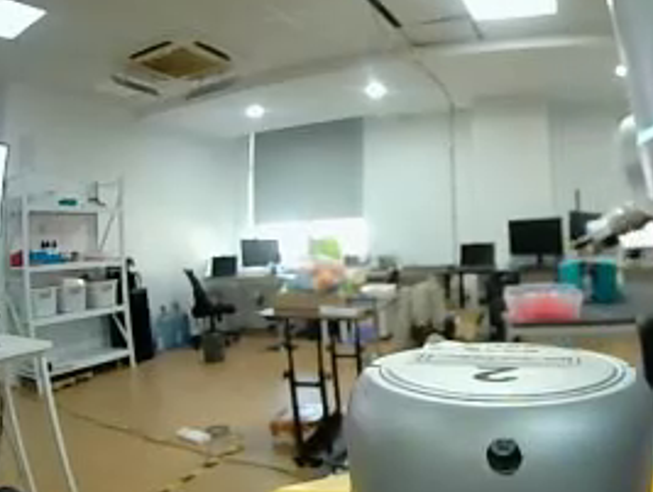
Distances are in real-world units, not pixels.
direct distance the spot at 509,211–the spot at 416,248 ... 97cm
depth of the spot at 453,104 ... 489cm
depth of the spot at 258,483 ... 219cm
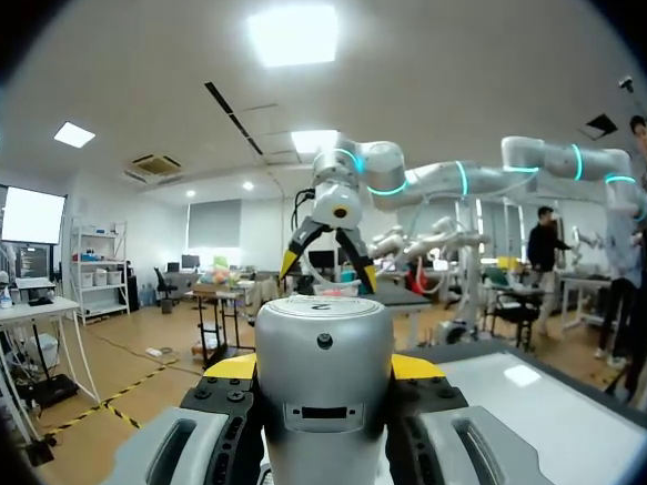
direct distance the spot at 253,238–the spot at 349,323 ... 484cm
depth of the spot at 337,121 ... 258cm
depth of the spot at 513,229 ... 360cm
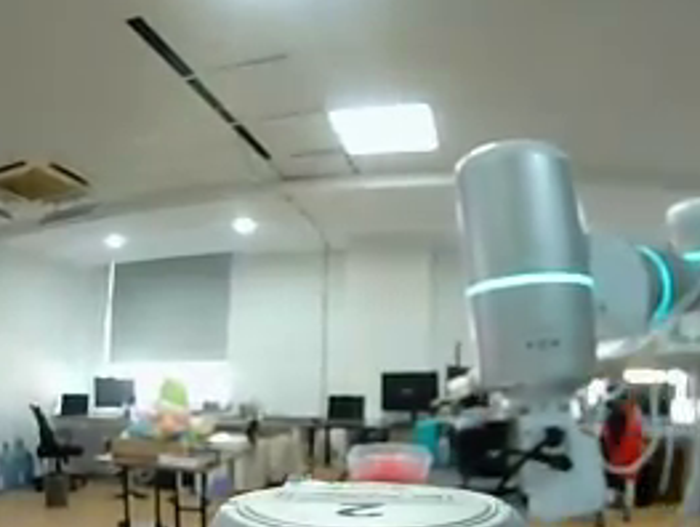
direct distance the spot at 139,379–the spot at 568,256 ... 547cm
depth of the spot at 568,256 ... 39cm
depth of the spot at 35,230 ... 464cm
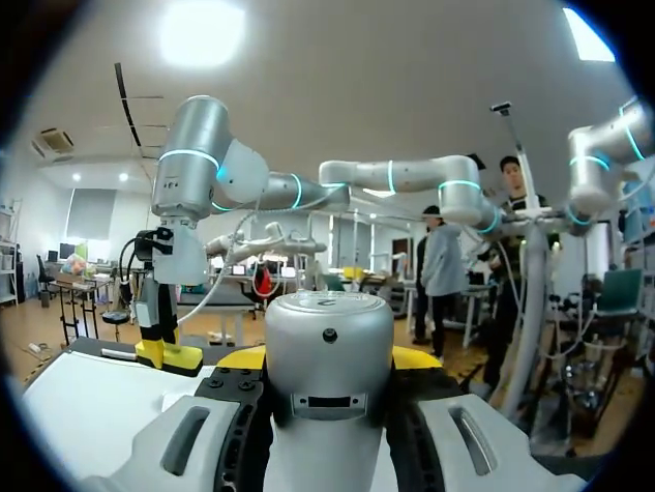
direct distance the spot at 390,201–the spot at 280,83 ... 344cm
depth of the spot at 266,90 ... 172cm
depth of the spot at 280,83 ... 164cm
